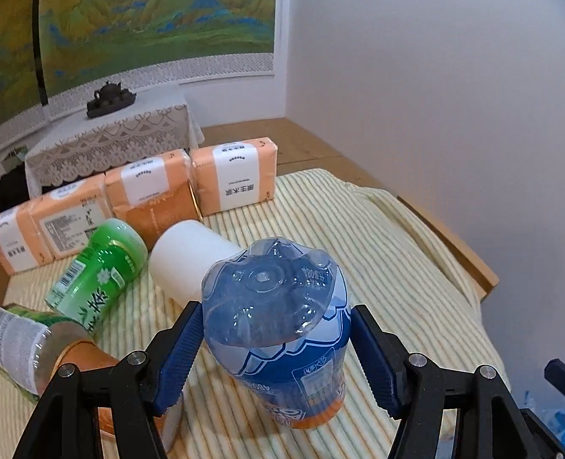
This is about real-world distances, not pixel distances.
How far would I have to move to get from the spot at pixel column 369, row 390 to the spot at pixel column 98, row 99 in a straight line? about 131.2 cm
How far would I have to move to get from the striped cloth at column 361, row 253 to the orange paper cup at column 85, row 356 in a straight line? about 29.4 cm
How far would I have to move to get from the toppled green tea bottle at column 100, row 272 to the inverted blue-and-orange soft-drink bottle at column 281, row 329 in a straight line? about 20.3 cm
